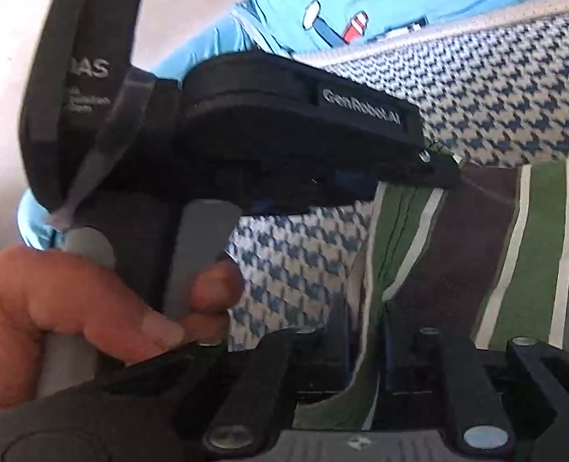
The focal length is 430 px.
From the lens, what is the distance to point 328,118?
0.393 feet

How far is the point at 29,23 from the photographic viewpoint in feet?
3.023

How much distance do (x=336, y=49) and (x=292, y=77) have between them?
59.5 cm

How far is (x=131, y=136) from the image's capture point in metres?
0.118

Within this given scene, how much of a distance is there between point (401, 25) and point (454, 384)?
1.952 feet

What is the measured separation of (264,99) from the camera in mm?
112

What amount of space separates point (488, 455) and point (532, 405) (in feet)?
0.065

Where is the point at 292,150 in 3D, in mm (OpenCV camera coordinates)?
(2, -25, 134)

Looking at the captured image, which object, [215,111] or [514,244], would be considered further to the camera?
[514,244]

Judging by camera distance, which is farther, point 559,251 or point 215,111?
point 559,251

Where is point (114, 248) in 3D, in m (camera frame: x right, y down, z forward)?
(-0.056, 0.006, 0.135)

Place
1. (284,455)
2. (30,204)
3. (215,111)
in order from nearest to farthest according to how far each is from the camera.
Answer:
1. (284,455)
2. (215,111)
3. (30,204)

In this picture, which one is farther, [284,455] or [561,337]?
[561,337]

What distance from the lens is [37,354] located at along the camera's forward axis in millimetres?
117

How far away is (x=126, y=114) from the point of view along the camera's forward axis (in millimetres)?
116

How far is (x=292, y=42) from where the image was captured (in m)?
0.749

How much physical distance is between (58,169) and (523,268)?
199mm

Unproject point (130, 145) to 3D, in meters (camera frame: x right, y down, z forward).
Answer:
(-0.046, -0.024, 0.120)

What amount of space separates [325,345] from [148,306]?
59 millimetres

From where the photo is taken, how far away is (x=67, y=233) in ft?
0.449

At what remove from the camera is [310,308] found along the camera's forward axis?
28.7 cm

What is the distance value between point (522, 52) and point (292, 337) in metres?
0.373

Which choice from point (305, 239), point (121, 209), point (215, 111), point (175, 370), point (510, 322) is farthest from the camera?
point (305, 239)
